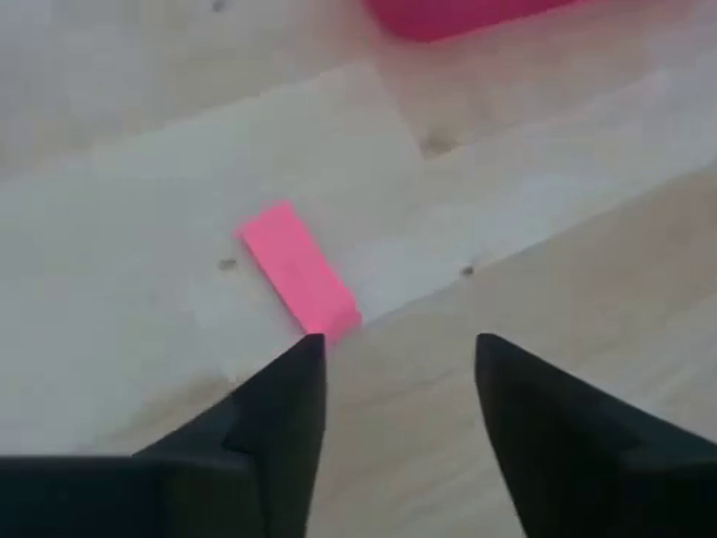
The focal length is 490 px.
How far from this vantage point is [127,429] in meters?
0.149

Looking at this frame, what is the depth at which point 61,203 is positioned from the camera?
0.525ft

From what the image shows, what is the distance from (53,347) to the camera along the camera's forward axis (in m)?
0.151

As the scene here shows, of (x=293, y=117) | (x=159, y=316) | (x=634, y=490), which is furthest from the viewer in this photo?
(x=293, y=117)

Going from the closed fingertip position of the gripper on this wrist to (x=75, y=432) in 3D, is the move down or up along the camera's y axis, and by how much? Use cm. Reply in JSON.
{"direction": "down", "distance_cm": 3.0}

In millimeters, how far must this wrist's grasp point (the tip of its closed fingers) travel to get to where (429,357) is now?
60

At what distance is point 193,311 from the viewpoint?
0.159m

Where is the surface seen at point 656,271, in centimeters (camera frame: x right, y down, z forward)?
(11.6, 0.1, 18.6)

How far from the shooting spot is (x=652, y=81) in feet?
0.670

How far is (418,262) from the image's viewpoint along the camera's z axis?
17.3 cm

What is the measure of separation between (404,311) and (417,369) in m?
0.020

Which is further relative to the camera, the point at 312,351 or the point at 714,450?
the point at 312,351

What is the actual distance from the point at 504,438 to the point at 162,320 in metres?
0.114

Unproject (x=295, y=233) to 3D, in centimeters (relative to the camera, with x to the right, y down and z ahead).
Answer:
(-2.1, -1.2, 16.3)

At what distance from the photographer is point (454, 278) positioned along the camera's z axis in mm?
174

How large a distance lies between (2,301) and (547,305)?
7.23 inches

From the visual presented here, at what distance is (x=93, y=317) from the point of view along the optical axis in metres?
0.154

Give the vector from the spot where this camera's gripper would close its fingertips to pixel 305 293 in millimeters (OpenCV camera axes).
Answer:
(-28, -12, 50)

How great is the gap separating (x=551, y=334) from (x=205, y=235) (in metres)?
0.128

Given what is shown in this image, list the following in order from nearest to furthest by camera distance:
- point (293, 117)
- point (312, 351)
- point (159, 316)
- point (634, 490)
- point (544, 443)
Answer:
point (634, 490), point (544, 443), point (312, 351), point (159, 316), point (293, 117)

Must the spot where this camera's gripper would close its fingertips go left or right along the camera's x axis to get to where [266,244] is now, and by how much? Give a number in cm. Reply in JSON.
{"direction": "left", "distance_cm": 4.1}

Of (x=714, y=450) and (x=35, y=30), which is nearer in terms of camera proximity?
(x=714, y=450)

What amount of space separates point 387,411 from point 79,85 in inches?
6.11

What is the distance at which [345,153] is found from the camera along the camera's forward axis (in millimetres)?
178

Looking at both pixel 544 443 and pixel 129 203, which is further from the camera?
pixel 129 203

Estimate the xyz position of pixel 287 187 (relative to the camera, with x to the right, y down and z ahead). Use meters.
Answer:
(-0.025, -0.029, 0.172)
